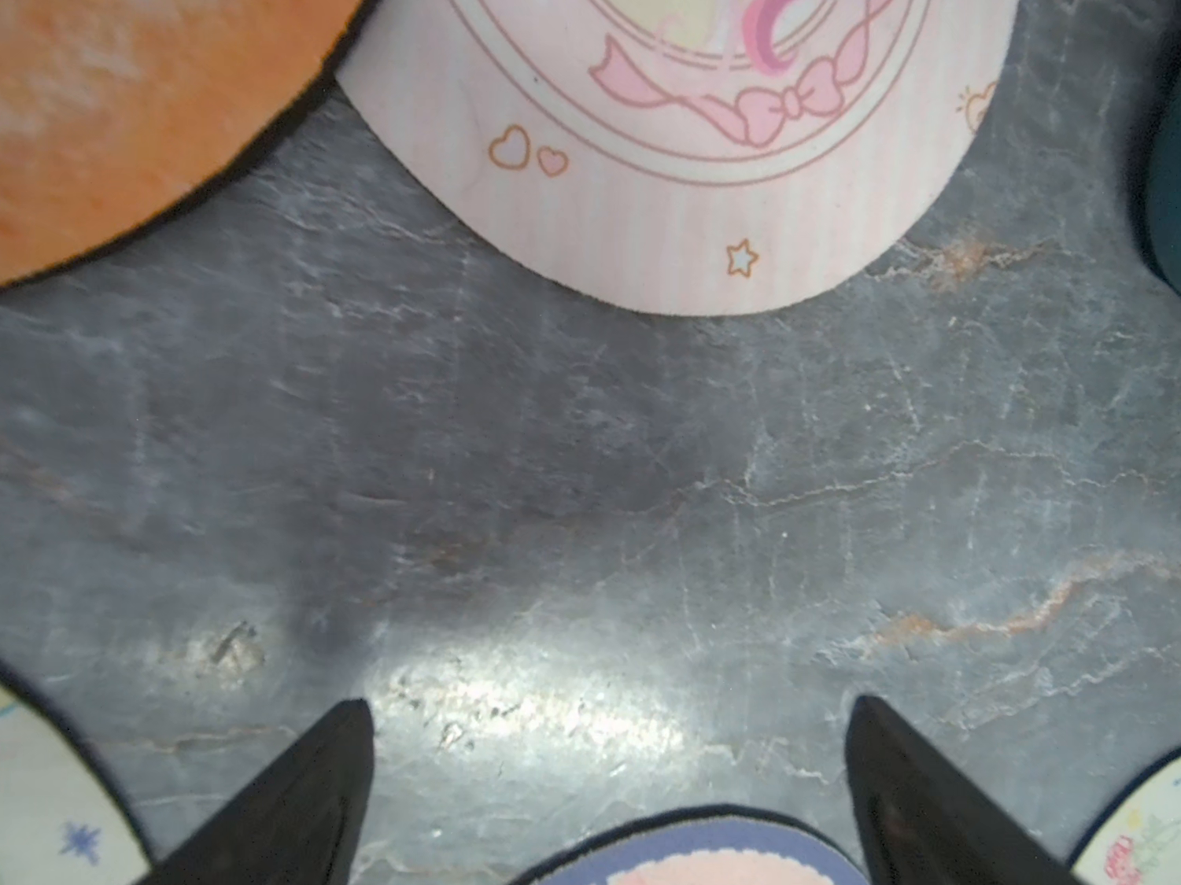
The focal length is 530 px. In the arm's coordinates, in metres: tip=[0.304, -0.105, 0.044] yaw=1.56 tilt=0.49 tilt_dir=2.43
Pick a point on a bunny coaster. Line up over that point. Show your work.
Bunny coaster: at (692, 872)
Spot straight below the gripper: (550, 647)
Gap right in the image ≈ 0.039 m
Gap up in the image ≈ -0.067 m
Image right, in the arm's axes = (cos(yaw), sin(yaw)) = (cos(1.56), sin(1.56)) = (0.011, 1.000)
Image up, in the arm's axes = (-sin(yaw), cos(yaw)) = (-1.000, 0.011)
Move = gap right · image right + gap up · image up = 0.039 · (0.011, 1.000) + (-0.067) · (-1.000, 0.011) = (0.067, 0.038) m
Target = tip + move = (0.304, -0.105) + (0.067, 0.038) = (0.371, -0.067) m
Length of the move = √(0.067² + 0.038²) = 0.077 m
Lined up already (within 0.02 m)? 0.077 ≥ 0.02, so no
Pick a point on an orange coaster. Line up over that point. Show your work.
Orange coaster: at (39, 129)
Spot straight below the gripper: (550, 647)
Gap right in the image ≈ -0.082 m
Gap up in the image ≈ 0.094 m
Image right, in the arm's axes = (cos(yaw), sin(yaw)) = (cos(1.56), sin(1.56)) = (0.011, 1.000)
Image up, in the arm's axes = (-sin(yaw), cos(yaw)) = (-1.000, 0.011)
Move = gap right · image right + gap up · image up = -0.082 · (0.011, 1.000) + 0.094 · (-1.000, 0.011) = (-0.095, -0.081) m
Target = tip + move = (0.304, -0.105) + (-0.095, -0.081) = (0.209, -0.186) m
Length of the move = √((-0.095)² + (-0.081)²) = 0.125 m
Lined up already (within 0.02 m)? 0.125 ≥ 0.02, so no
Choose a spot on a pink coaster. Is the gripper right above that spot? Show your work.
Pink coaster: at (692, 171)
Spot straight below the gripper: (550, 647)
Gap right in the image ≈ 0.032 m
Gap up in the image ≈ 0.101 m
Image right, in the arm's axes = (cos(yaw), sin(yaw)) = (cos(1.56), sin(1.56)) = (0.011, 1.000)
Image up, in the arm's axes = (-sin(yaw), cos(yaw)) = (-1.000, 0.011)
Move = gap right · image right + gap up · image up = 0.032 · (0.011, 1.000) + 0.101 · (-1.000, 0.011) = (-0.101, 0.033) m
Target = tip + move = (0.304, -0.105) + (-0.101, 0.033) = (0.203, -0.072) m
Length of the move = √((-0.101)² + 0.033²) = 0.106 m
Lined up (within 0.02 m)? 0.106 ≥ 0.02, so no
